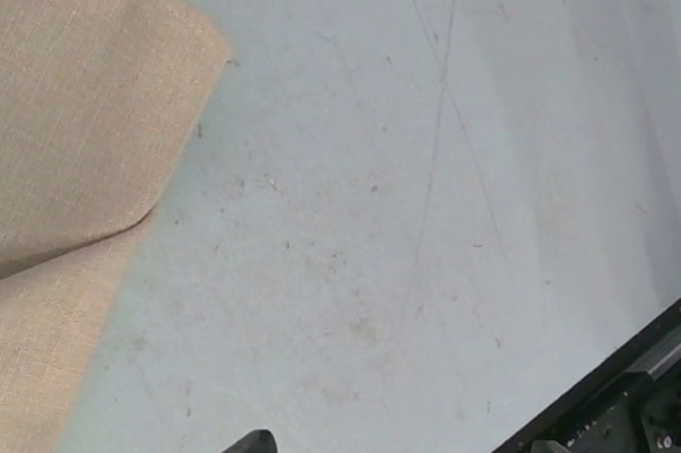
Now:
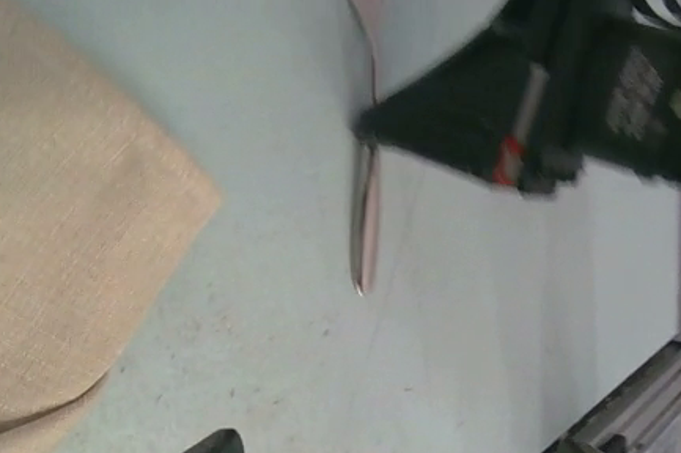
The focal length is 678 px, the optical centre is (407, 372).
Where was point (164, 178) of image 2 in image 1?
[164, 19]
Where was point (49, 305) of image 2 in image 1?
[87, 144]
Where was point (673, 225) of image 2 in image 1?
out of view
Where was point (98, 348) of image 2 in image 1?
[138, 183]
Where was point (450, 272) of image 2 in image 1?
[503, 127]
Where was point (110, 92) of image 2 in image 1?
out of view
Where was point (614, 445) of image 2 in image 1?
out of view
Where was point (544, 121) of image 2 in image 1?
out of view
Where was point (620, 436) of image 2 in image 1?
out of view
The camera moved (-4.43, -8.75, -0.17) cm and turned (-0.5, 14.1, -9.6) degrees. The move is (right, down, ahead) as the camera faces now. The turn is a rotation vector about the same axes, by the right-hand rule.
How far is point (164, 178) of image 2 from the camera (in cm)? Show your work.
Same point in image 1: (164, 19)
Lens distortion: small
Corrected for the turn = (164, 19) rotated by (0.5, -14.1, 9.6) degrees = (27, -87)
Parallax in y = -87 - 178 = -265 px
Pixels from centre = -87 - 372 = -459 px
Depth = (focal length * move down - pixels from centre * move ahead) / parallax = (678 * (-8.75) - (-459) * (-0.17)) / (-265) = (-5932.5 - 78.03) / (-265) = -6010.53 / (-265) = 22.7 cm
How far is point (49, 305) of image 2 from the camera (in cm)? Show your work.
Same point in image 1: (87, 144)
Lens distortion: small
Corrected for the turn = (87, 144) rotated by (0.5, -14.1, 9.6) degrees = (-96, 26)
Parallax in y = 26 - 305 = -279 px
Pixels from centre = 26 - 372 = -346 px
Depth = (focal length * move down - pixels from centre * move ahead) / parallax = (678 * (-8.75) - (-346) * (-0.17)) / (-279) = (-5932.5 - 58.82) / (-279) = -5991.32 / (-279) = 21.5 cm
